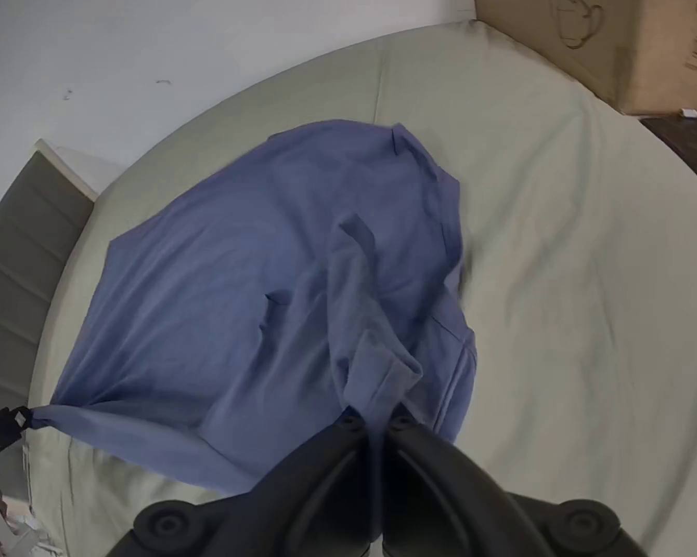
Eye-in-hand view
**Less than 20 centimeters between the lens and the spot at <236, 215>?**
Nope.

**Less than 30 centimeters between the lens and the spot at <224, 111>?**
Nope.

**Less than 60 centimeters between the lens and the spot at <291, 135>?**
Yep.

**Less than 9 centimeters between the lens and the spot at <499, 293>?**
Nope.

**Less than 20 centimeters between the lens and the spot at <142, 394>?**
Nope.

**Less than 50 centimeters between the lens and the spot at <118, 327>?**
Yep.

